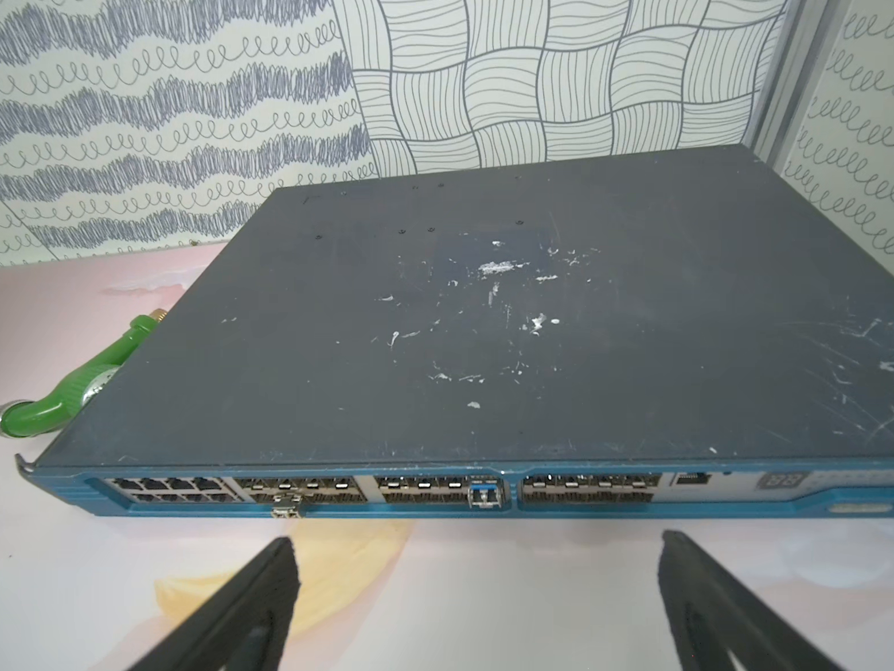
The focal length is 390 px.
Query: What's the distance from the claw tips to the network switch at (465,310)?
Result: 0.153 m
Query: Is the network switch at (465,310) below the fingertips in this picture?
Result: no
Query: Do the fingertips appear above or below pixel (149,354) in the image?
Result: below
